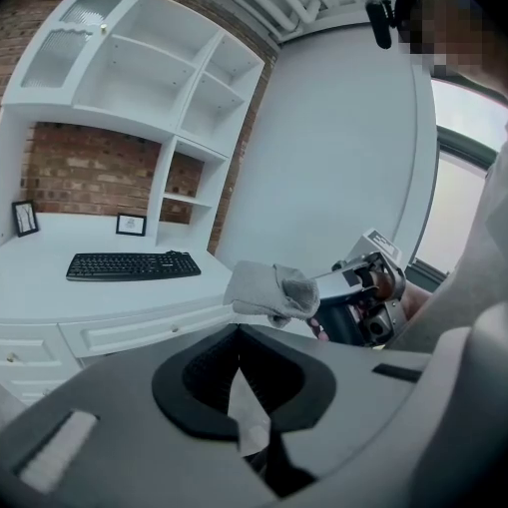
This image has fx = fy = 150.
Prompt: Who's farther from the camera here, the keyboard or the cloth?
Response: The keyboard

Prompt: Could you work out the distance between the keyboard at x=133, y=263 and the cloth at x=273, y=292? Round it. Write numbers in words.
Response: Fifty centimetres

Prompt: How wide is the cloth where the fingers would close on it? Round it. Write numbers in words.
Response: Nine centimetres

